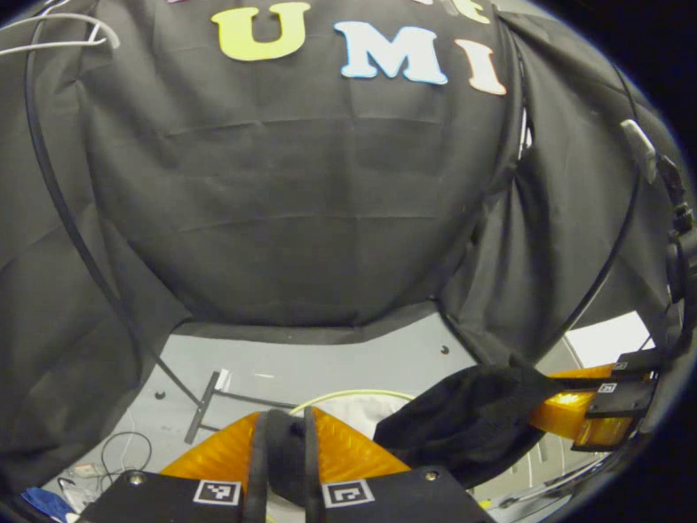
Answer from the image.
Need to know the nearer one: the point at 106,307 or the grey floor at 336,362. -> The point at 106,307
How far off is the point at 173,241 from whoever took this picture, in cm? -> 94.0 cm
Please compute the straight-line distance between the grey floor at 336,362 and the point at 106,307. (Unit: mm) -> 951 mm
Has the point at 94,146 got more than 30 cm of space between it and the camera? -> Yes
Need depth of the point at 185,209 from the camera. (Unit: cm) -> 88.2 cm
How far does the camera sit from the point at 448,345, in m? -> 1.148 m
